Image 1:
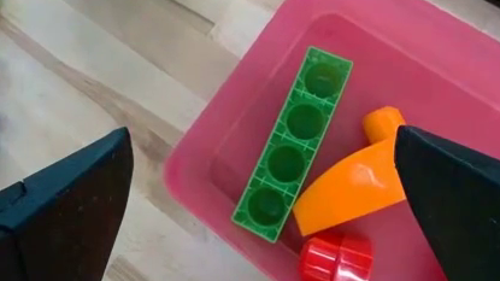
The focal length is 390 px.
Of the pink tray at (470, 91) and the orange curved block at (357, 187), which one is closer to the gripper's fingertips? orange curved block
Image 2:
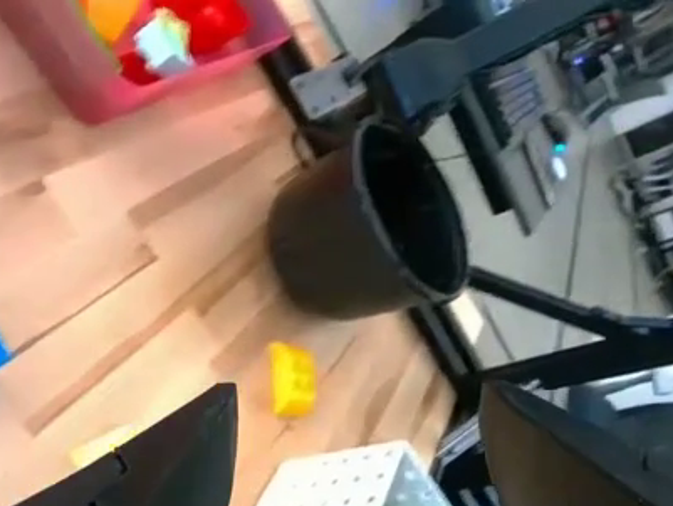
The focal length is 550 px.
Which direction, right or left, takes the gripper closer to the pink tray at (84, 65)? left
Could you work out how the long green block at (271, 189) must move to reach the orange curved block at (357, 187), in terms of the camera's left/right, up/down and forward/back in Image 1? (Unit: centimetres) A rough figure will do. 5 right, then 0 up, then 1 back
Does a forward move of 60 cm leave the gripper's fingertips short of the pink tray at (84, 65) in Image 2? nope
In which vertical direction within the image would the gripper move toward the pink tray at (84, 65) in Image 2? up
